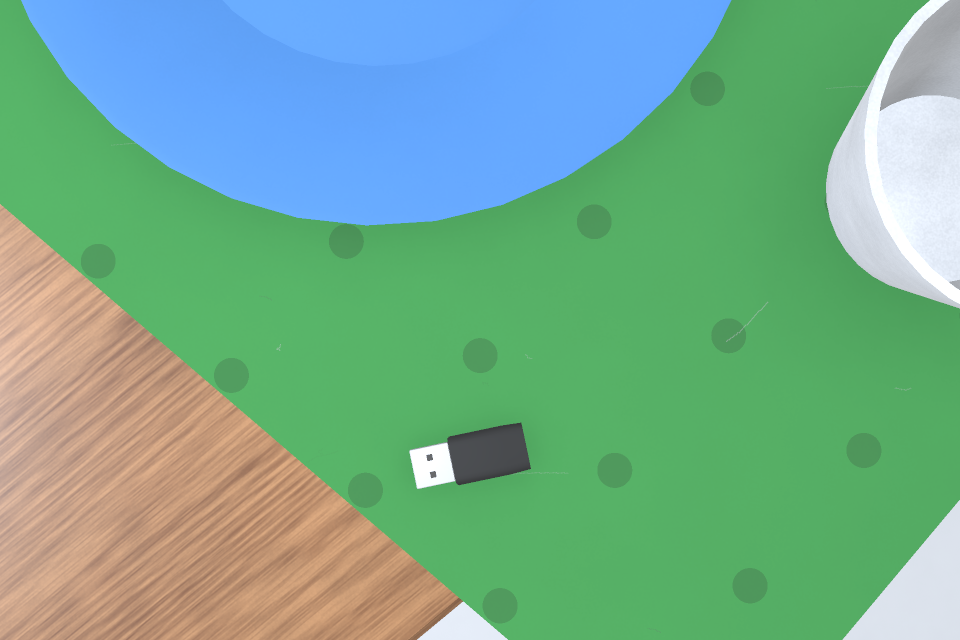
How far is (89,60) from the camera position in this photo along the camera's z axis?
1.390 feet

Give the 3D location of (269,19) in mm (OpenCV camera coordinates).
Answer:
(-65, -93, 435)

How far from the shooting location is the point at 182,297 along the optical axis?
1.430 ft

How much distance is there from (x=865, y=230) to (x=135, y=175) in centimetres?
21.9

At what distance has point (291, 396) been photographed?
0.435 m

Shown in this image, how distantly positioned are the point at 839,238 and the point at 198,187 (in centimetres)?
19.8

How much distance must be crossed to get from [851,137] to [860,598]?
0.483 feet

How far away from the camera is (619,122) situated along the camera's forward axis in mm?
423

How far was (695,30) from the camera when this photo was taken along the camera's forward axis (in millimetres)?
424

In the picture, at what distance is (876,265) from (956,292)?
0.059 meters

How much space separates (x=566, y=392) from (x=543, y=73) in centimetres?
9.8

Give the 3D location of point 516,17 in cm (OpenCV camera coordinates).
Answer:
(1.1, -9.3, 43.5)

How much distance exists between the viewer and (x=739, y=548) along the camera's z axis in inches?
17.06

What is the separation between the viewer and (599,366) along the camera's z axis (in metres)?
0.435

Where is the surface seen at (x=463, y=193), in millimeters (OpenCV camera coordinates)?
(-5, -38, 422)

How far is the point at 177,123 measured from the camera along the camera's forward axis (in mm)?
424

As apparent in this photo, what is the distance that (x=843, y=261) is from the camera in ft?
1.431

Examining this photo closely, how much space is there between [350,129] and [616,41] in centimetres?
8.5
